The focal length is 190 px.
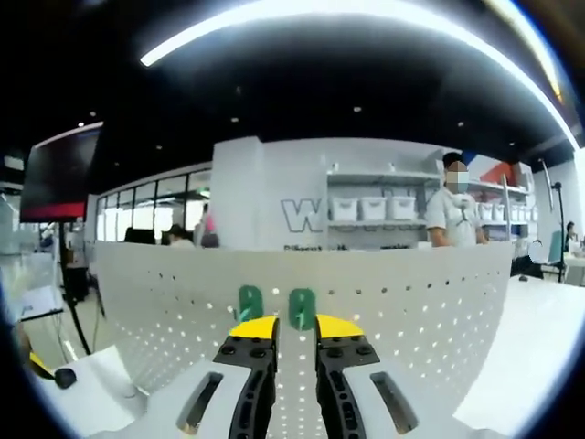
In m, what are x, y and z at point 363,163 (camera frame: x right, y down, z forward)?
(0.959, -0.900, 2.547)

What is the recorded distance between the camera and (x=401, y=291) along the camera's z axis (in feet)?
0.525

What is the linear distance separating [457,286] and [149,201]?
202.36 inches

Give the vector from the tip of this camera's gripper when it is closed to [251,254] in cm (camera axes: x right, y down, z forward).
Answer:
(-5.3, -2.8, 5.2)

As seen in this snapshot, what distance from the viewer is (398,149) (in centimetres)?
246.0

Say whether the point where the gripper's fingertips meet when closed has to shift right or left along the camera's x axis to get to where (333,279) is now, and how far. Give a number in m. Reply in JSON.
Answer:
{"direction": "right", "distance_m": 0.022}

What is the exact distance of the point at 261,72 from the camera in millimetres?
1555

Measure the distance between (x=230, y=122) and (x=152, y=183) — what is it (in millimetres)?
2912

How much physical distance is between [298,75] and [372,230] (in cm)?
209.8

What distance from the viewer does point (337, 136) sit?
8.687 ft

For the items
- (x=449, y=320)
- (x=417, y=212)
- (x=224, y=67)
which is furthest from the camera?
(x=417, y=212)

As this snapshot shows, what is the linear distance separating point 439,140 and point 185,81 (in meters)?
3.717

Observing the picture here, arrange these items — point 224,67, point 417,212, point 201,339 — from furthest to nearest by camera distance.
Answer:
point 417,212
point 224,67
point 201,339

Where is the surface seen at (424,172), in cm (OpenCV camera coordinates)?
(193.1, -81.1, 236.9)

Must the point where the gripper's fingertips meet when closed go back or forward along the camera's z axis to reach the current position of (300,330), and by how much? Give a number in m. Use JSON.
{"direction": "forward", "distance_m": 0.044}

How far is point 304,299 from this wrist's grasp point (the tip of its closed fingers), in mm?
46

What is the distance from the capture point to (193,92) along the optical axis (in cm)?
167.1

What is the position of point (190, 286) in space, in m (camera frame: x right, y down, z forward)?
(-0.120, 0.069, 0.189)

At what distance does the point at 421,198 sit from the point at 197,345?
3036mm

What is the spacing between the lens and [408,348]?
0.155m

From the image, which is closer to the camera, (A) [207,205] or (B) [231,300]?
(B) [231,300]

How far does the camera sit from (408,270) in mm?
160

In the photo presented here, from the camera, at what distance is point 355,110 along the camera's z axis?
6.885 feet

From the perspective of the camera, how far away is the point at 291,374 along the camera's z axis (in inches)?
6.74

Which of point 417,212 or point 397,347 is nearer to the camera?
point 397,347

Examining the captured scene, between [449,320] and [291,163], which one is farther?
[291,163]

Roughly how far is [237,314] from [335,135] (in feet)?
9.690
